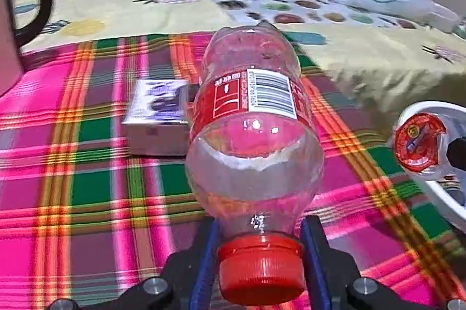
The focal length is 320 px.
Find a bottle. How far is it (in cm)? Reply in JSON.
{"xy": [255, 144], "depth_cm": 11.5}
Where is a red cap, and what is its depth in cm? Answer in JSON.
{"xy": [261, 268], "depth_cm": 9.5}
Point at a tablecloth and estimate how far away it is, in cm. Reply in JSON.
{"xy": [4, 201], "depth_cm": 19.9}
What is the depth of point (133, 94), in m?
0.270
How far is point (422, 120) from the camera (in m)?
0.187
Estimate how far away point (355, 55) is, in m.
0.685
